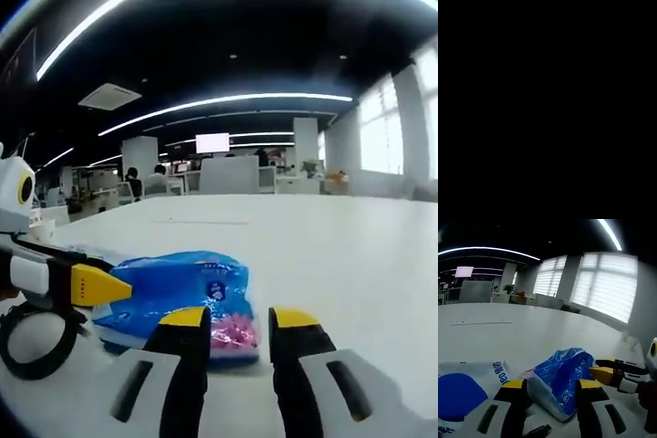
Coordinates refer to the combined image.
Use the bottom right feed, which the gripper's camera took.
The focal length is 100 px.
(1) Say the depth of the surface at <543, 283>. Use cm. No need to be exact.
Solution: It's 351 cm away.
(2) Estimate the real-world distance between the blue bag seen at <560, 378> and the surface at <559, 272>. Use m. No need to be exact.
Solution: I get 3.37 m.
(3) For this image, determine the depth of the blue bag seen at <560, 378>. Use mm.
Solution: About 122 mm from the camera.
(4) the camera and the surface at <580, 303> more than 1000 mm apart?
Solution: Yes.
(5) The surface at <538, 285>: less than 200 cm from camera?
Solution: No.
